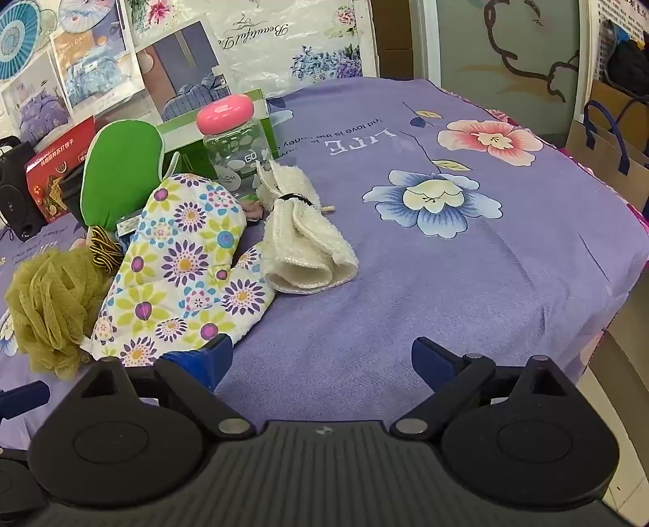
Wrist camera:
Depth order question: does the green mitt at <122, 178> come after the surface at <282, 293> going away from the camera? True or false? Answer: true
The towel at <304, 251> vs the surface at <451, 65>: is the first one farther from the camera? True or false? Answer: false
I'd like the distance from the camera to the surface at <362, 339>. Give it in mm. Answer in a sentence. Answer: From the viewpoint of this photo, the surface at <362, 339> is 188 millimetres away.
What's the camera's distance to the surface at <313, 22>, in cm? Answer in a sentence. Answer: The surface at <313, 22> lies at roughly 50 centimetres from the camera.
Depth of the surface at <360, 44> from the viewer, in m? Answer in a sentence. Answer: From the lens, the surface at <360, 44> is about 0.56 metres away.
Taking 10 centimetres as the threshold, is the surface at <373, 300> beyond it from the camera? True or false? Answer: true
